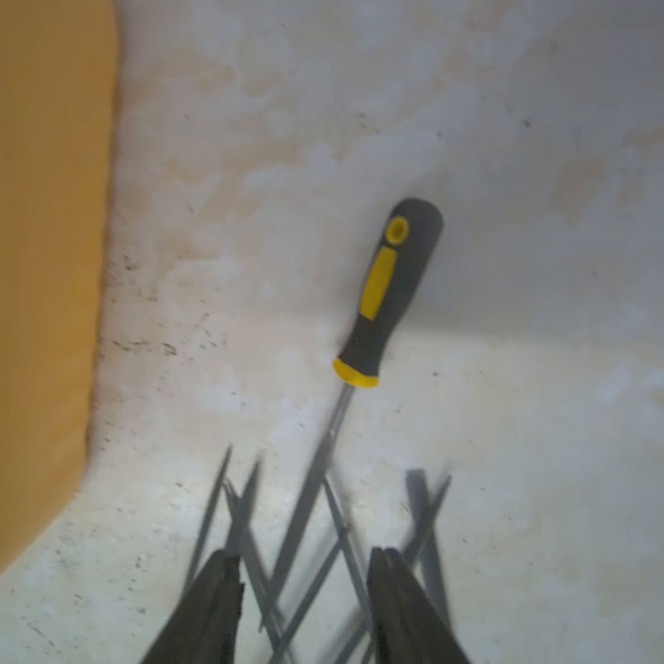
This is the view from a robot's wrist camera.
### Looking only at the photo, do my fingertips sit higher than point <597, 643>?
yes

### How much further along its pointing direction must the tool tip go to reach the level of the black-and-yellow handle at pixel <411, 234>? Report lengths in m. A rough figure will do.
roughly 0.07 meters

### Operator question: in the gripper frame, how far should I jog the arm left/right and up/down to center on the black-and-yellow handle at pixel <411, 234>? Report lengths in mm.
right: 34 millimeters, up: 52 millimeters

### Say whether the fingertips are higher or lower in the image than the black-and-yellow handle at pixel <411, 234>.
lower

